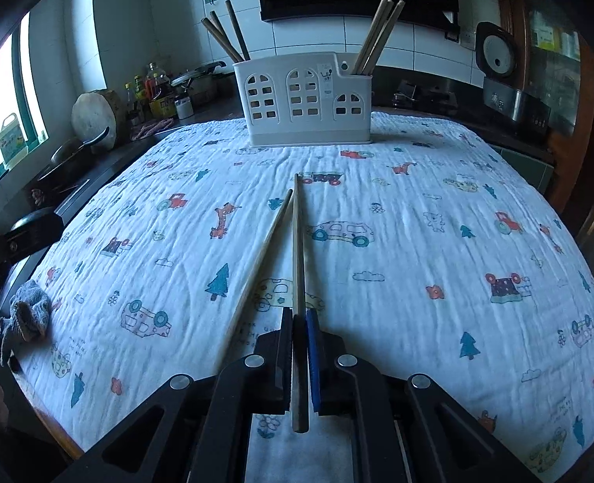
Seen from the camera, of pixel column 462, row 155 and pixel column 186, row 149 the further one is pixel column 186, row 149.
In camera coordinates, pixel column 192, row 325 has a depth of 14 cm.
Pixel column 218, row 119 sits 59 cm from the camera.
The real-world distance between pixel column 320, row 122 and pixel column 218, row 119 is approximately 41 cm.
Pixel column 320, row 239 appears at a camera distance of 19 cm.
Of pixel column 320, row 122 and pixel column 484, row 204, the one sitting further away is pixel column 320, row 122.
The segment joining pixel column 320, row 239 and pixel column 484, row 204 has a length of 20 cm.
